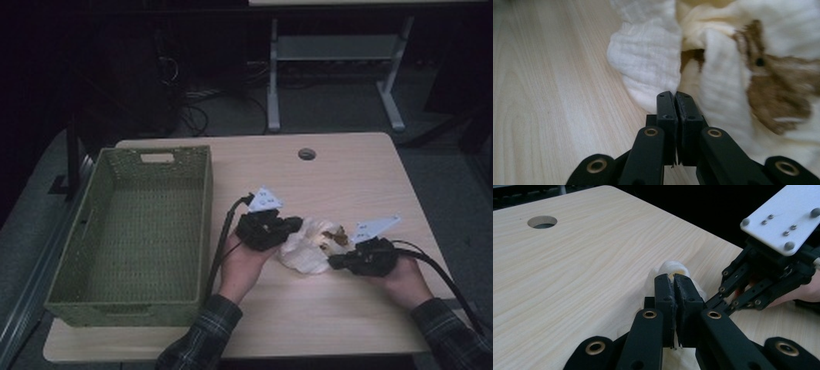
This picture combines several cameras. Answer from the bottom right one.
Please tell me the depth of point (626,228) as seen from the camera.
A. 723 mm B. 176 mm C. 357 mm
C

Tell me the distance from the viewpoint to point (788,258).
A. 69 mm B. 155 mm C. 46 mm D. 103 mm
B

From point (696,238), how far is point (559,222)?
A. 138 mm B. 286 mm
B

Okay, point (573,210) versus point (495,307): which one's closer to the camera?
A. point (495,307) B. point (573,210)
A

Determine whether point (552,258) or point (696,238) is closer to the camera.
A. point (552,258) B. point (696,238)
A

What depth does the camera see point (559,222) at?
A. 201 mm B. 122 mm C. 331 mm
C

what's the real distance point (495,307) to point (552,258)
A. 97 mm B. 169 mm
A

